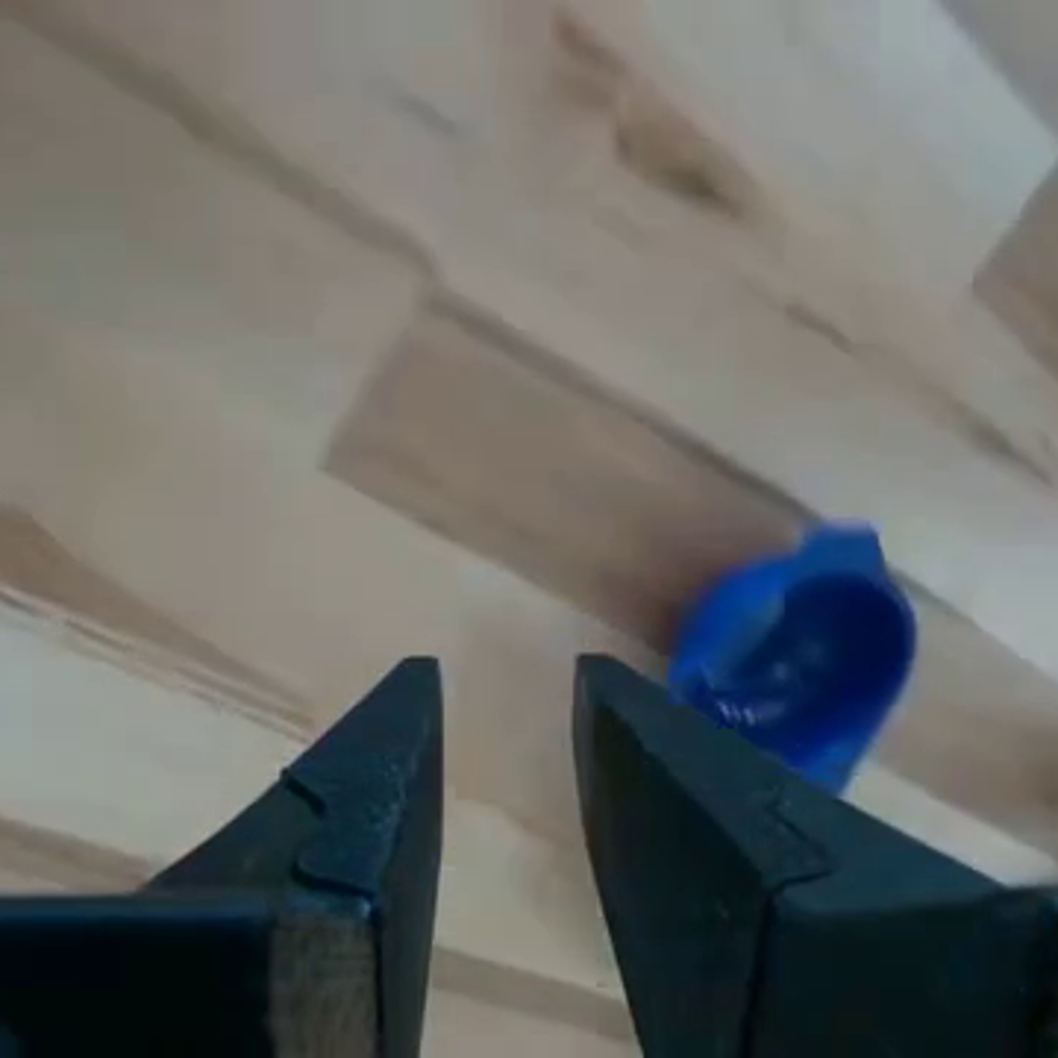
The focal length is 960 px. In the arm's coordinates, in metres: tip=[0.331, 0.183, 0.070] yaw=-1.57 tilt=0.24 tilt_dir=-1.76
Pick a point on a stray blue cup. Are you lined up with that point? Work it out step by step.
Stray blue cup: at (797, 653)
Where the gripper would land: (389, 469)
Gap right in the image ≈ 0.091 m
Gap up in the image ≈ -0.049 m
Image right, in the arm's axes = (cos(yaw), sin(yaw)) = (cos(-1.57), sin(-1.57)) = (0.001, -1.000)
Image up, in the arm's axes = (-sin(yaw), cos(yaw)) = (1.000, 0.001)
Move = gap right · image right + gap up · image up = 0.091 · (0.001, -1.000) + (-0.049) · (1.000, 0.001) = (-0.049, -0.091) m
Goal = tip + move = (0.331, 0.183) + (-0.049, -0.091) = (0.282, 0.092) m
Distance to move = √((-0.049)² + (-0.091)²) = 0.103 m
Lined up (within 0.02 m)? 0.103 ≥ 0.02, so no
